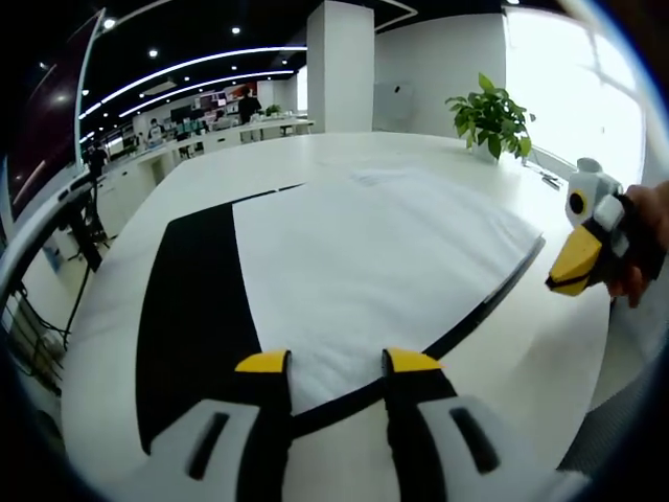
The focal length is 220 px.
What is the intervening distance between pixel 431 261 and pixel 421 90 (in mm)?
3239

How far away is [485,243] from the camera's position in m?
0.20

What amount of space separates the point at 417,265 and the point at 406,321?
5.8cm

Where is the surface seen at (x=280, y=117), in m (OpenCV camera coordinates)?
(-1.249, -2.970, 4.138)

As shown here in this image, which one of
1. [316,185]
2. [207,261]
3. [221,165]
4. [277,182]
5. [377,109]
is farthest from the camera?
[377,109]

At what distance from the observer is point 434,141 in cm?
90.8

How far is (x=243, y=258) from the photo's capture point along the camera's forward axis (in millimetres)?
198

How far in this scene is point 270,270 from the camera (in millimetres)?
184

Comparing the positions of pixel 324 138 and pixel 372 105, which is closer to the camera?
pixel 324 138

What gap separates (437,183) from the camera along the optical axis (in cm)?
34.1

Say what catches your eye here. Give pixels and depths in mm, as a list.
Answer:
- potted plant (491,114): 571 mm

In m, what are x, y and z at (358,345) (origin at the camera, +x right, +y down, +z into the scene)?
(0.013, 0.058, 0.127)

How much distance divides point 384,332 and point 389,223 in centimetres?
13.2

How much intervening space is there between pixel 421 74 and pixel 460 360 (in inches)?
134.83

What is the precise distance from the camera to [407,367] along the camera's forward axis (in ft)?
0.29

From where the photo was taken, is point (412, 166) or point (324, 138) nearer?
point (412, 166)

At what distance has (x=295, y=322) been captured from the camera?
141mm

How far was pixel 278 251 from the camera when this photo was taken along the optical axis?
8.05 inches
